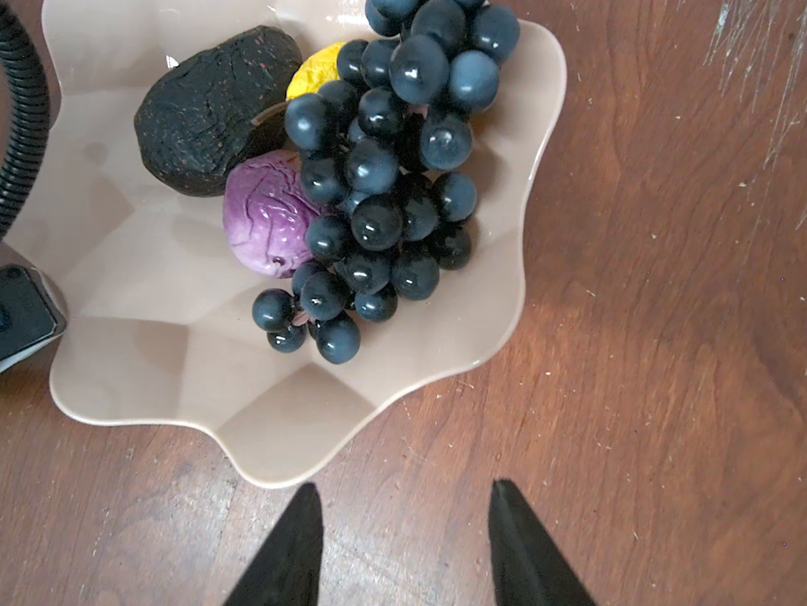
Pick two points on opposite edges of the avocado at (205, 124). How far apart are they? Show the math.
Physical size ~ 8.9 cm
Edge pixels: (148, 171), (298, 48)
Size in the image = sqrt((298 - 148)**2 + (171 - 48)**2) = 194 px
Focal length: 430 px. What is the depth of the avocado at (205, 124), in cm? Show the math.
Distance = focal length * physical size / size in the image = 430 * 8.9 / 194 = 19.7 cm
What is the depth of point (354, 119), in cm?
15.2
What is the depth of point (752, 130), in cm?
21.1
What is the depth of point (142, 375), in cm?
19.2
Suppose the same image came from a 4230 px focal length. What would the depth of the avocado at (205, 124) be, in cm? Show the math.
Distance = focal length * physical size / size in the image = 4230 * 8.9 / 194 = 194.1 cm
